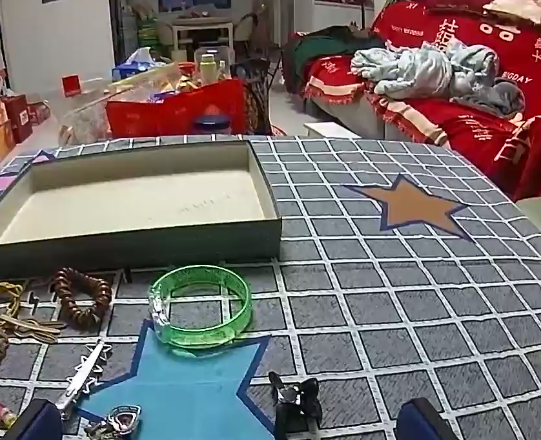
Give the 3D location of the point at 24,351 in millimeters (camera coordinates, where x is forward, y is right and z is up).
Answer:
(226, -171, -86)

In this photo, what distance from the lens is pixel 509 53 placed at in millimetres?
1532

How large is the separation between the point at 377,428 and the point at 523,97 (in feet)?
5.701

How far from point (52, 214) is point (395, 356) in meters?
0.372

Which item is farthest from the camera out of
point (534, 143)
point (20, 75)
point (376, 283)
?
point (20, 75)

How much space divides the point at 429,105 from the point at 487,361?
1387mm

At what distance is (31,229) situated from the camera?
367 mm

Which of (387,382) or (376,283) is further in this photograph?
(376,283)

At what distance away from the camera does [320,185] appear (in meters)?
0.469

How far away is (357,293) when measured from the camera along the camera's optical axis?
0.977ft

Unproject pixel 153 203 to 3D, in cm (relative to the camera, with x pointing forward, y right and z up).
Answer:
(40.9, -12.3, 2.0)

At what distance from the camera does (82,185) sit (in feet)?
1.510

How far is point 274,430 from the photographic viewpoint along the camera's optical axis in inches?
7.45

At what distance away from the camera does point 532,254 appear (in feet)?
1.207

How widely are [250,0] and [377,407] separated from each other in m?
6.221

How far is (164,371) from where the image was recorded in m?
0.224

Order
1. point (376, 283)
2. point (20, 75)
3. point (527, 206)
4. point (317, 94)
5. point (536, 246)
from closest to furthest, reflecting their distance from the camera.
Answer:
point (376, 283) < point (536, 246) < point (527, 206) < point (317, 94) < point (20, 75)

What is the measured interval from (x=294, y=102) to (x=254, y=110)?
230.7 centimetres

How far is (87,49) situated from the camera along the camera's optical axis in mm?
4139

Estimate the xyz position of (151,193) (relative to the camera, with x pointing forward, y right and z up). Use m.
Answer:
(0.434, -0.132, 0.032)

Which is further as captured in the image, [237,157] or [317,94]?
[317,94]

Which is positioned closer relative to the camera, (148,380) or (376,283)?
(148,380)

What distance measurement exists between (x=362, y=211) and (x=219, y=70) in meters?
1.026
